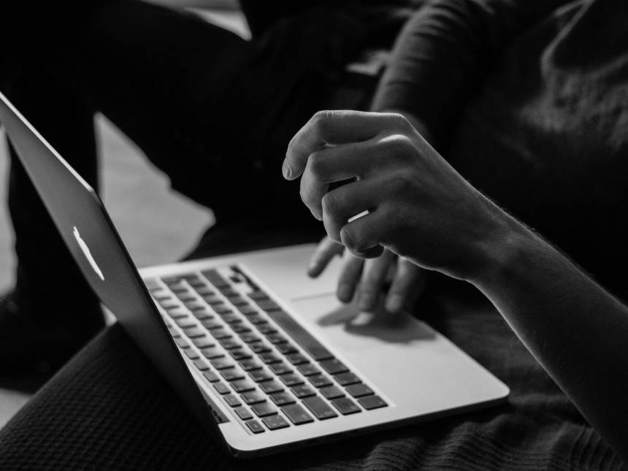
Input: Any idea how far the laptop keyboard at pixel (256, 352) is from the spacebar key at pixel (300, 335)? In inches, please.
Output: roughly 2.2 inches
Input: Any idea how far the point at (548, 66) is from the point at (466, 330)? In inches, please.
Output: roughly 11.9 inches
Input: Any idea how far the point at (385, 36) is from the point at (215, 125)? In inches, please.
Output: roughly 11.7 inches
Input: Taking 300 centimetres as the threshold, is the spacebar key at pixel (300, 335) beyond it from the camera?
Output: no
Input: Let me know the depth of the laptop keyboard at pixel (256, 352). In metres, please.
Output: roughly 1.161 metres
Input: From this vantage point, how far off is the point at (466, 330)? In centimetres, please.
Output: roughly 127.9 centimetres
